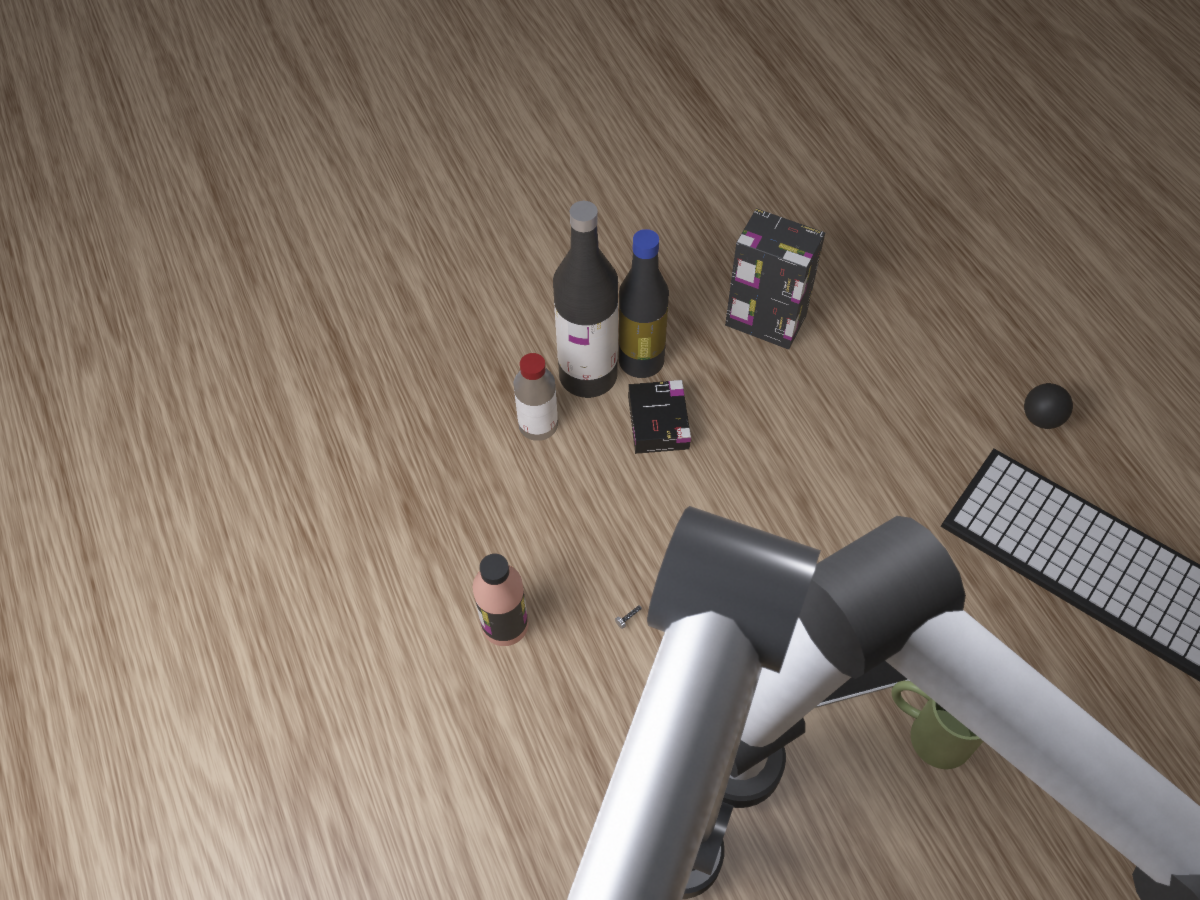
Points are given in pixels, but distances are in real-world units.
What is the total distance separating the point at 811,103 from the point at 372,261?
70.8cm

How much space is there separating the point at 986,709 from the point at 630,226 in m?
1.05

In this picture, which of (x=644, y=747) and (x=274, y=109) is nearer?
(x=644, y=747)

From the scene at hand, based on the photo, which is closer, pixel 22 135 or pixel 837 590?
pixel 837 590

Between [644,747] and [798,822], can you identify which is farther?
[798,822]

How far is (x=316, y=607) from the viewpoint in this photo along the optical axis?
1337mm

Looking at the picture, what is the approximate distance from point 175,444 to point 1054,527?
42.24 inches

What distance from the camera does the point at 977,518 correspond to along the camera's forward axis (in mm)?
1376

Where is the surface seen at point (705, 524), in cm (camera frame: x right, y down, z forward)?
(5.4, 3.8, 59.3)

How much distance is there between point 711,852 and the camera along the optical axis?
1051 mm

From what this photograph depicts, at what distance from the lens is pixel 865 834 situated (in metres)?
1.20

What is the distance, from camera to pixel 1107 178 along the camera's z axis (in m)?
1.68

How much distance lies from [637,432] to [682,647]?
33.64 inches

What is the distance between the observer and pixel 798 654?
0.83 metres

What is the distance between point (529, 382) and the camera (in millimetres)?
1364

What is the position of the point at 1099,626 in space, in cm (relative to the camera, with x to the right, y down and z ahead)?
(56.6, 20.0, 131.8)

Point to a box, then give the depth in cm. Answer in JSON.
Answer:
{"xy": [773, 277], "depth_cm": 142.6}

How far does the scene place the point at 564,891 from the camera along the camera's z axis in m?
1.17
